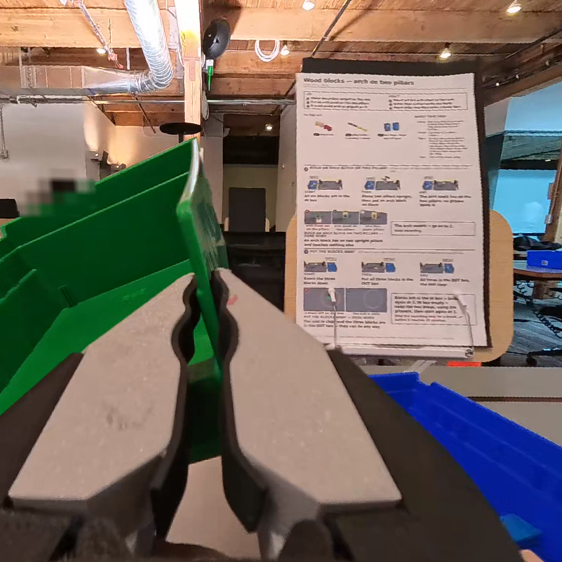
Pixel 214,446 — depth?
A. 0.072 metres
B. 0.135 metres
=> B
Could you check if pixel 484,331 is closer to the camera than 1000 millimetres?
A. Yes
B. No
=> A
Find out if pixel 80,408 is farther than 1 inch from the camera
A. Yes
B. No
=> A
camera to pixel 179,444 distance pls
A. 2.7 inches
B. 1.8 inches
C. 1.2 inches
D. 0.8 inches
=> A
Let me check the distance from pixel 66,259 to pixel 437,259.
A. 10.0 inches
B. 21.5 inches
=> B
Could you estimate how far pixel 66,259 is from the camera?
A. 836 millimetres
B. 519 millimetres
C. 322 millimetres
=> C
